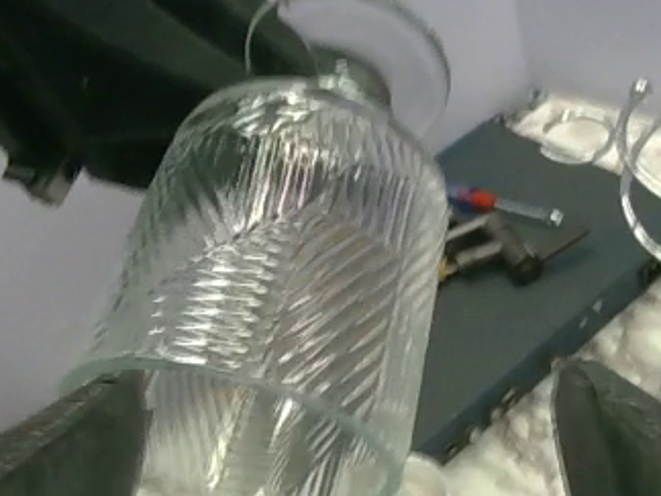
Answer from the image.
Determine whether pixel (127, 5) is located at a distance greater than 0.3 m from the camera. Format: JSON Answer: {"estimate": false}
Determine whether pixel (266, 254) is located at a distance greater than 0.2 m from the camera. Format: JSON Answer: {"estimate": false}
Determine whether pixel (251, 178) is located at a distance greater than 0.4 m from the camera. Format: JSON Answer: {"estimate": false}
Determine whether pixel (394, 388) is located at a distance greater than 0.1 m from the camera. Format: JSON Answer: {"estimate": true}
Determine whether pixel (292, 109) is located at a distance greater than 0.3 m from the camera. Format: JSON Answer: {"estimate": false}
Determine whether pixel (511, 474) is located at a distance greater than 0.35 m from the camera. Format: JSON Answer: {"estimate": true}
